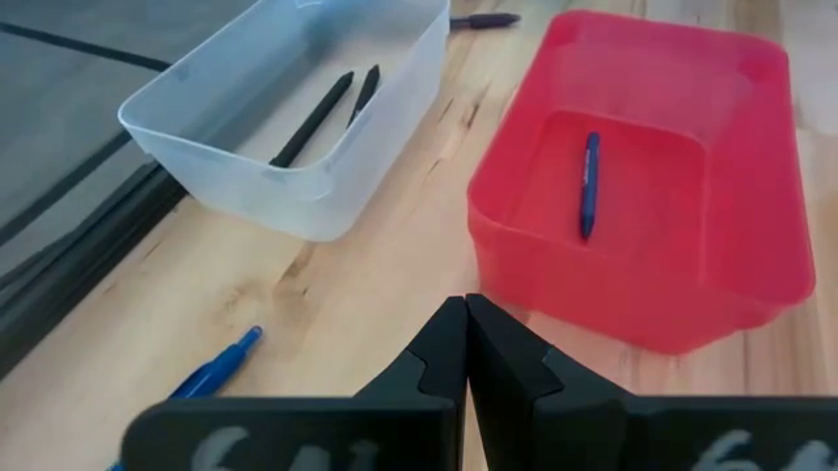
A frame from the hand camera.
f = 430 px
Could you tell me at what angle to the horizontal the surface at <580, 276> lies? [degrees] 86
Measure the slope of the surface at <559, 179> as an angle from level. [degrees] 0
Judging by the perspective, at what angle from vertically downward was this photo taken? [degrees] 37
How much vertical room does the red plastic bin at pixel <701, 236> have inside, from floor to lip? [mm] 65
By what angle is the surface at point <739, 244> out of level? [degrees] 88
